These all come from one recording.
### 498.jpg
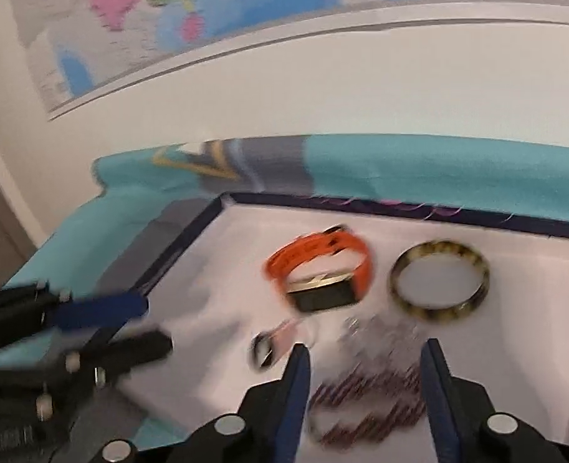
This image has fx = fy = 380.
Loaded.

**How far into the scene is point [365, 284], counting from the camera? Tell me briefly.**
Close to 22.6 cm.

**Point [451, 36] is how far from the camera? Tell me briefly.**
Close to 23.1 cm.

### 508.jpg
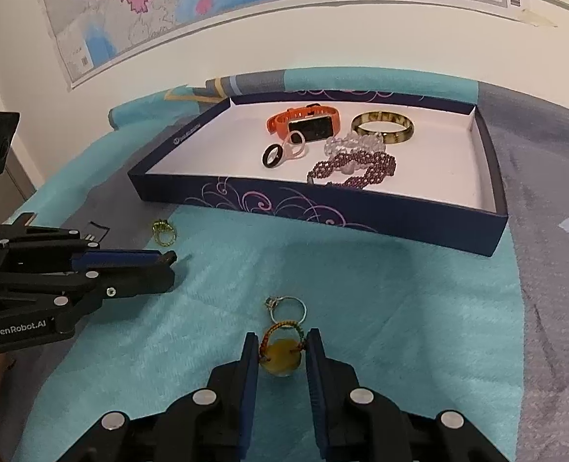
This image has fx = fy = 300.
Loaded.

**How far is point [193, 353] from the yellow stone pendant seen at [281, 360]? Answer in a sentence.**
I'd say 5.2 cm.

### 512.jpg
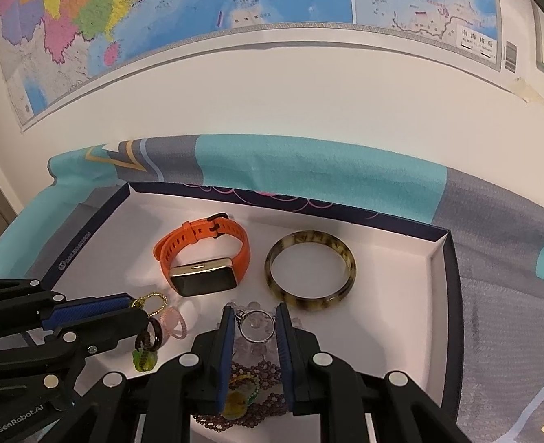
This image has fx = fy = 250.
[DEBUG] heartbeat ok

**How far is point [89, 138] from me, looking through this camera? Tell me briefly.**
33.0 cm.

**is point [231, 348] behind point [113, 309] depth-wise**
no

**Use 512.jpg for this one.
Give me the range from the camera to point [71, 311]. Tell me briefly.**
About 9.5 cm.

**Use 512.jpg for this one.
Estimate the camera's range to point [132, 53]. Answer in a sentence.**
The camera is 21.2 cm from point [132, 53].

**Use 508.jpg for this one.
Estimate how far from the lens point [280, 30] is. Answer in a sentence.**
It's about 35.0 cm away.

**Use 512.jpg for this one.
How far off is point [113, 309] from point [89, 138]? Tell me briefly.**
About 36.8 cm.

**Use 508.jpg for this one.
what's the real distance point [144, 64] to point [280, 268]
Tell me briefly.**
roughly 53.2 cm

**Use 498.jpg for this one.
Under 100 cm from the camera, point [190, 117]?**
yes

